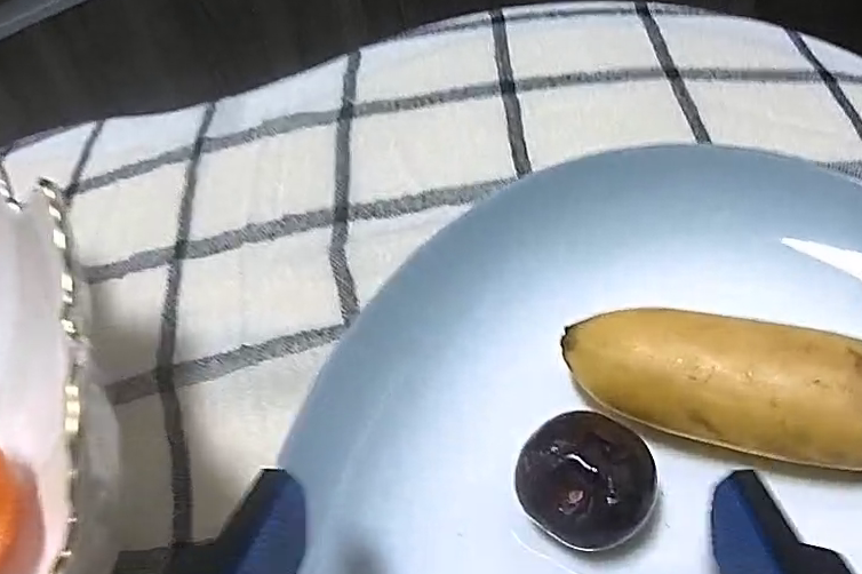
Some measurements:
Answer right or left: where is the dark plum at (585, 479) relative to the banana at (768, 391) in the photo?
Left
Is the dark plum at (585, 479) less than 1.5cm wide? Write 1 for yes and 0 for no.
0
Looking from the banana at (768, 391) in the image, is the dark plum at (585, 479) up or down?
Down
